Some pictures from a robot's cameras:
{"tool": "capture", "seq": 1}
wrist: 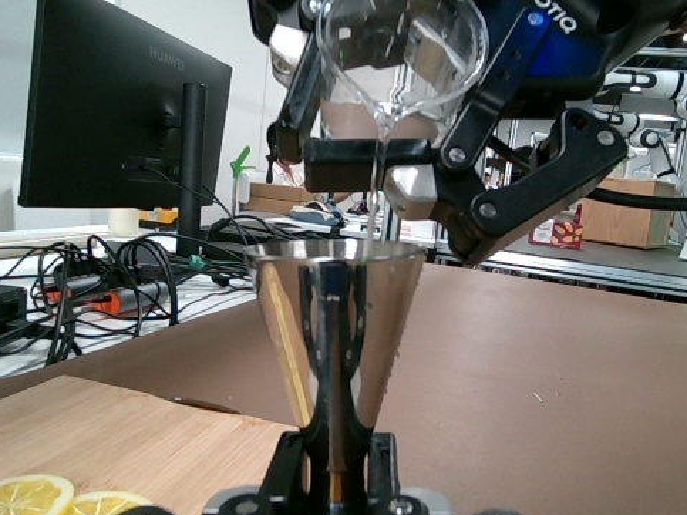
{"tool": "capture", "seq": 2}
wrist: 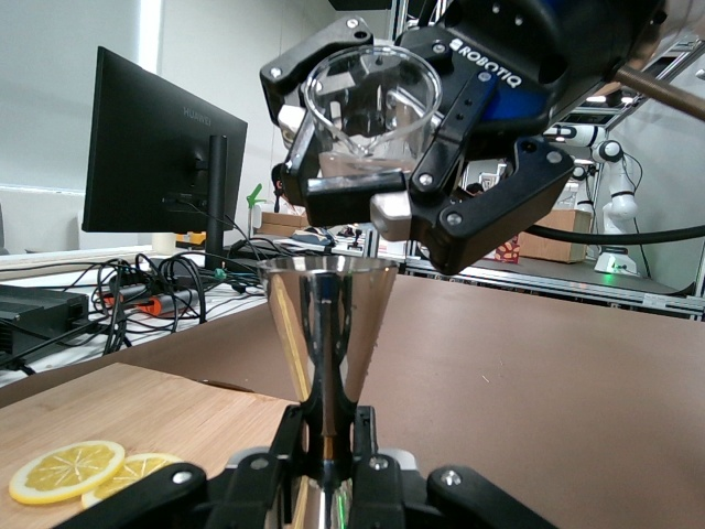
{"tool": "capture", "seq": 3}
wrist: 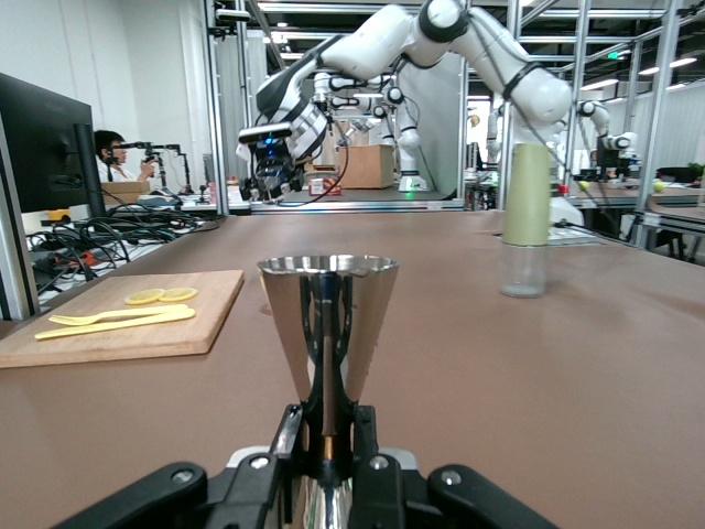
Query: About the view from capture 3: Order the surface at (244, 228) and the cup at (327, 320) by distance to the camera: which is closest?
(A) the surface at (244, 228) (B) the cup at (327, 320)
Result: B
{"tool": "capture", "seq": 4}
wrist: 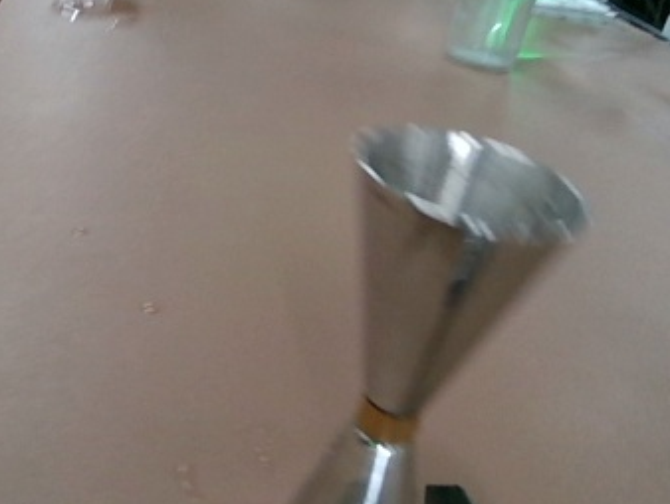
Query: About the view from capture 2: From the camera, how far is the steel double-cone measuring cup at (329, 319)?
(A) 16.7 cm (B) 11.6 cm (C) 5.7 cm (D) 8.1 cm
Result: B
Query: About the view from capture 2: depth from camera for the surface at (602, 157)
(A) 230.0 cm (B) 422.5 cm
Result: A
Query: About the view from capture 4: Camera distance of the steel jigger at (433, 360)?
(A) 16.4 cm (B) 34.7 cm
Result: A
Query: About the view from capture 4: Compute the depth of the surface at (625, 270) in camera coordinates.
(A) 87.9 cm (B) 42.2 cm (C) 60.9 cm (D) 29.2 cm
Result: B
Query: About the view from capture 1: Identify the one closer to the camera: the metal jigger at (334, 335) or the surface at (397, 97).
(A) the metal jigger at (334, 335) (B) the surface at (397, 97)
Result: A
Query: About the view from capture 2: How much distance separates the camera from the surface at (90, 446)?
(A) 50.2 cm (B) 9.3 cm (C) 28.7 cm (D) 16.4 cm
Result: C
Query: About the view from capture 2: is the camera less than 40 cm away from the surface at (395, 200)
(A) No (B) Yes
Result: B
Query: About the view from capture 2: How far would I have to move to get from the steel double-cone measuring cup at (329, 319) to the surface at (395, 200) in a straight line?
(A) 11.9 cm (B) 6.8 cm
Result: B
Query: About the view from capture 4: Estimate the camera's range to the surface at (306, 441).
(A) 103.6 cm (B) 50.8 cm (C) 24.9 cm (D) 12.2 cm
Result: C
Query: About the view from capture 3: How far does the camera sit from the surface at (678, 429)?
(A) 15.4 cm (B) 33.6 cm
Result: B
